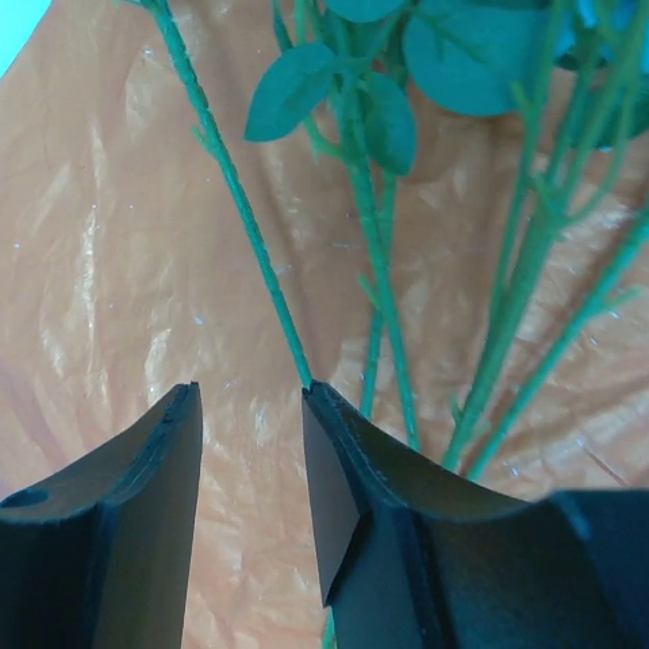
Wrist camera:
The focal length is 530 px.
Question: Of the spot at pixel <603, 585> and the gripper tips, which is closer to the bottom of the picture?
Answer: the spot at pixel <603, 585>

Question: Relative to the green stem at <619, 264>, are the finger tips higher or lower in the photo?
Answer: lower

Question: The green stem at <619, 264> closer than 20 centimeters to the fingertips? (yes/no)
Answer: yes

